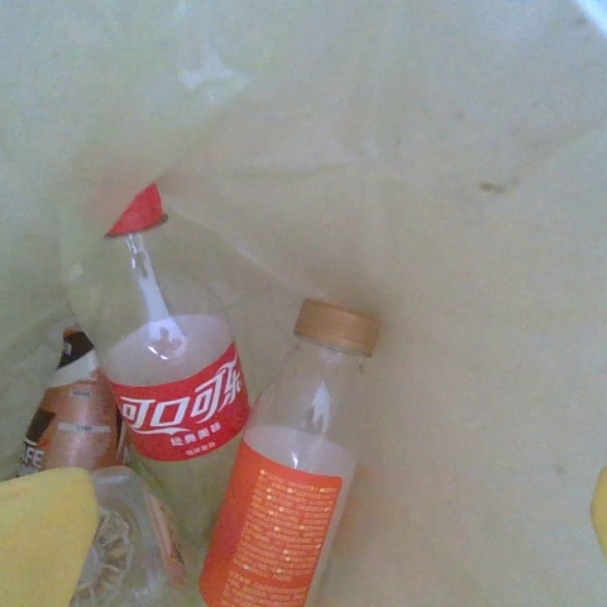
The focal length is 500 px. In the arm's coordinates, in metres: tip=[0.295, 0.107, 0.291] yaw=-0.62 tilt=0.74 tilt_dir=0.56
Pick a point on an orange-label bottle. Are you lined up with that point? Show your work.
Orange-label bottle: at (285, 507)
Spot straight below the gripper: (240, 449)
Gap right in the image ≈ 0.018 m
Gap up in the image ≈ -0.023 m
Image right, in the arm's axes = (cos(yaw), sin(yaw)) = (cos(-0.62), sin(-0.62)) = (0.814, -0.581)
Image up, in the arm's axes = (-sin(yaw), cos(yaw)) = (0.581, 0.814)
Move = gap right * image right + gap up * image up = 0.018 * (0.814, -0.581) + (-0.023) * (0.581, 0.814) = (0.001, -0.029) m
Target = tip + move = (0.295, 0.107) + (0.001, -0.029) = (0.296, 0.078) m
Distance to move = sqrt(0.001^2 + (-0.029)^2) = 0.029 m
Lined up (within 0.02 m)? 0.029 >= 0.02, so no
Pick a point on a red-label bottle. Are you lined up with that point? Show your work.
Red-label bottle: at (176, 398)
Spot straight below the gripper: (240, 449)
Gap right in the image ≈ -0.028 m
Gap up in the image ≈ 0.022 m
Image right, in the arm's axes = (cos(yaw), sin(yaw)) = (cos(-0.62), sin(-0.62)) = (0.814, -0.581)
Image up, in the arm's axes = (-sin(yaw), cos(yaw)) = (0.581, 0.814)
Move = gap right * image right + gap up * image up = -0.028 * (0.814, -0.581) + 0.022 * (0.581, 0.814) = (-0.010, 0.034) m
Target = tip + move = (0.295, 0.107) + (-0.010, 0.034) = (0.285, 0.141) m
Distance to move = sqrt((-0.010)^2 + 0.034^2) = 0.035 m
Lined up (within 0.02 m)? 0.035 >= 0.02, so no
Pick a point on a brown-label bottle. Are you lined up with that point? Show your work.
Brown-label bottle: at (72, 419)
Spot straight below the gripper: (240, 449)
Gap right in the image ≈ -0.080 m
Gap up in the image ≈ 0.013 m
Image right, in the arm's axes = (cos(yaw), sin(yaw)) = (cos(-0.62), sin(-0.62)) = (0.814, -0.581)
Image up, in the arm's axes = (-sin(yaw), cos(yaw)) = (0.581, 0.814)
Move = gap right * image right + gap up * image up = -0.080 * (0.814, -0.581) + 0.013 * (0.581, 0.814) = (-0.058, 0.057) m
Target = tip + move = (0.295, 0.107) + (-0.058, 0.057) = (0.237, 0.164) m
Distance to move = sqrt((-0.058)^2 + 0.057^2) = 0.081 m
Lined up (within 0.02 m)? 0.081 >= 0.02, so no
